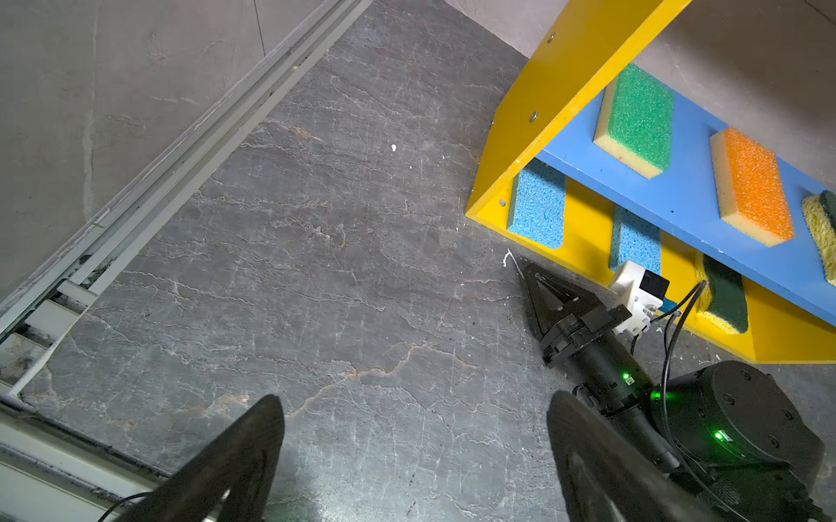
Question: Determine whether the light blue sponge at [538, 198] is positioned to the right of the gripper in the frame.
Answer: yes

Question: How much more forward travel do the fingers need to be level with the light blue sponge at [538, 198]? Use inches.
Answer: approximately 12.7in

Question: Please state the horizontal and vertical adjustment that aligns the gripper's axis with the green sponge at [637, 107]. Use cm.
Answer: right 22.6cm, up 7.4cm

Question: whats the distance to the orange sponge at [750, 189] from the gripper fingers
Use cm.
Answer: approximately 42.0cm

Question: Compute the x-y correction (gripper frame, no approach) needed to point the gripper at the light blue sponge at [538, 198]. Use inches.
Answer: right 6.7in, down 1.4in

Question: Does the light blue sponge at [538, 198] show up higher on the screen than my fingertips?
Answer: yes

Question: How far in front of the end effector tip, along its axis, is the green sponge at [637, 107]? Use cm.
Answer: approximately 25.8cm

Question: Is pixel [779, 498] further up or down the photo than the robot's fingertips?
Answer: down

